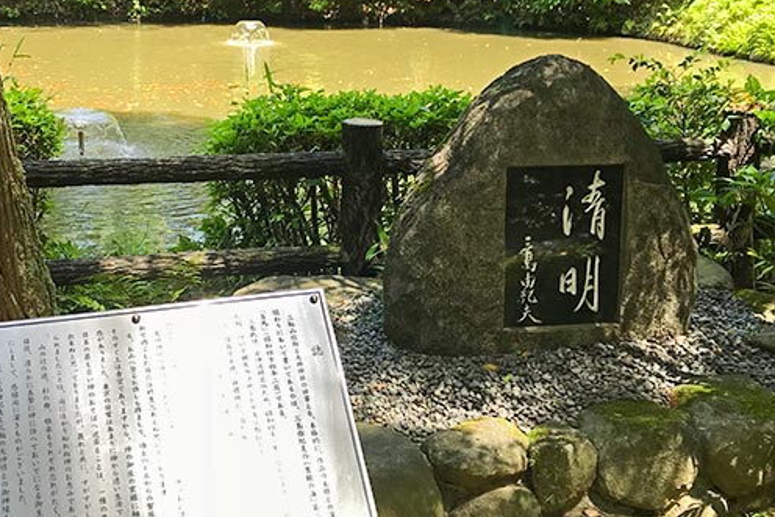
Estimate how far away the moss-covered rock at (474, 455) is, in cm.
260.7
